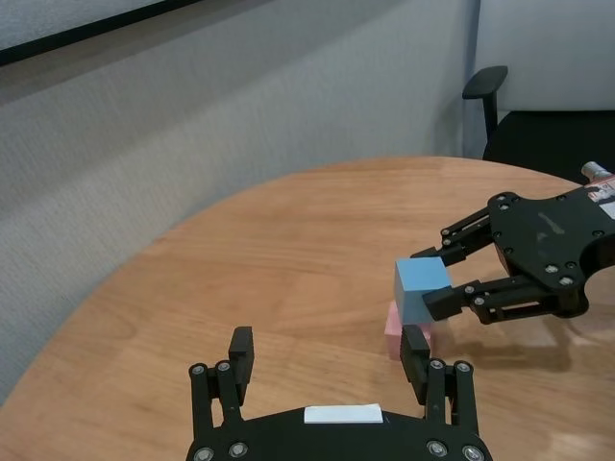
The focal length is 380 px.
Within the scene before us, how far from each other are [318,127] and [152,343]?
0.50m

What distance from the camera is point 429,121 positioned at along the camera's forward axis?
3.573ft

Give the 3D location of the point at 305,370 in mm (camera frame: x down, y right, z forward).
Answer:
(103, 1, 286)

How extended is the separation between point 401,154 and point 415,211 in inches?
25.14

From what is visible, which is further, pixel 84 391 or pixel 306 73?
pixel 306 73

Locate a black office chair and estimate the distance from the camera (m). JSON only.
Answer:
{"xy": [490, 95], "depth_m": 1.018}

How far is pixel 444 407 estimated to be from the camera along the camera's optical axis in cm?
12.3

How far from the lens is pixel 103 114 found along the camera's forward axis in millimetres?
421

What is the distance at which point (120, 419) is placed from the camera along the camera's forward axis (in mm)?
292

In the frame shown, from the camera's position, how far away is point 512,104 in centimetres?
119.0

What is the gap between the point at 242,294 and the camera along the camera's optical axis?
37.2 centimetres

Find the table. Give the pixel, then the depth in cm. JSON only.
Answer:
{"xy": [289, 230], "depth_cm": 43.9}

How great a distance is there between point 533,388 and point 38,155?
47.5 cm

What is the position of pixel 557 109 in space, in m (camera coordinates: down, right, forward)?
(-0.383, 0.777, 1.139)

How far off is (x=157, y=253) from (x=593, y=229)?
17.24 inches

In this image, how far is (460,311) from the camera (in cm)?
22.1

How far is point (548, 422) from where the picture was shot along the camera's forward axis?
0.22 metres

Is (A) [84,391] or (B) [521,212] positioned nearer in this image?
(B) [521,212]
